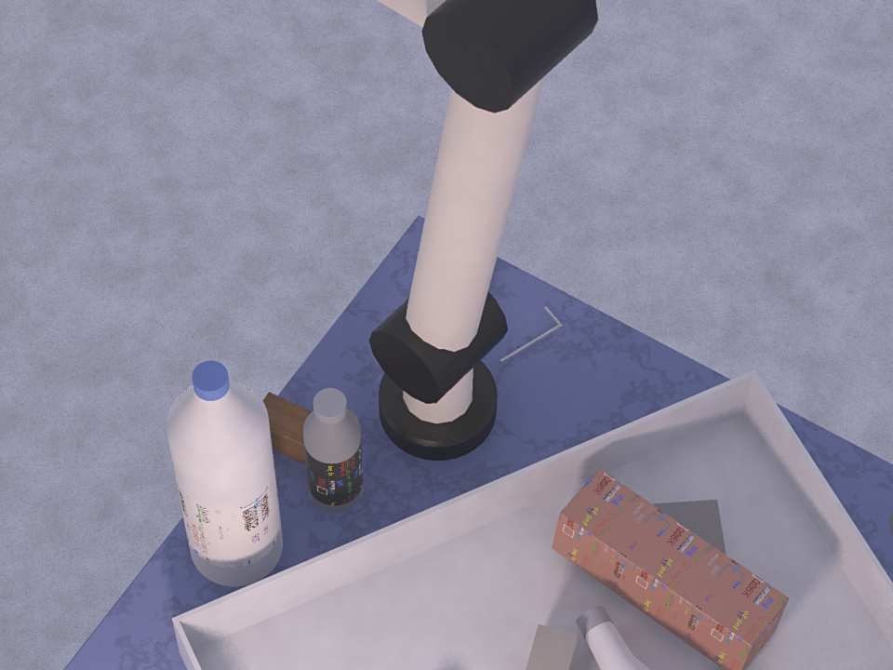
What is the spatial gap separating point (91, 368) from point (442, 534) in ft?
3.409

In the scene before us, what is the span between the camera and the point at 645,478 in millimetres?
2149

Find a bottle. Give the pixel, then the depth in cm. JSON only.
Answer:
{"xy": [333, 453], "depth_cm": 203.1}

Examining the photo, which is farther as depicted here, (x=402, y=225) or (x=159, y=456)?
(x=402, y=225)

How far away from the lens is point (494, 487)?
206.4cm

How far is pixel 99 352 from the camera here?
118.97 inches

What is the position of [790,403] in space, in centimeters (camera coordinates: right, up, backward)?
(46.1, -9.2, -298.9)

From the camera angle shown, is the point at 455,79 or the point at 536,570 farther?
the point at 536,570

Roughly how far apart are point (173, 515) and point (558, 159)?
774 mm

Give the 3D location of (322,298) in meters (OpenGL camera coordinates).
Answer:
(-0.171, 0.051, -3.071)

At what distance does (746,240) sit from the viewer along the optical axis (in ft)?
10.265

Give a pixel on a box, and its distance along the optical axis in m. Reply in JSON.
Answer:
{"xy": [668, 572], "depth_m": 2.013}

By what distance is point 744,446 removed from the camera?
216.9 cm

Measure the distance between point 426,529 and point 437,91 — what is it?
1.310 meters

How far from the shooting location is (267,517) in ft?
6.595

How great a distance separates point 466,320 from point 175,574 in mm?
379

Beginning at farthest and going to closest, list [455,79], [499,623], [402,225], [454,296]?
[402,225] > [499,623] > [454,296] > [455,79]

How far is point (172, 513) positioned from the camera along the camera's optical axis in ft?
9.492

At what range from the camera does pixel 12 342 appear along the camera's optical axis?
3.028 m
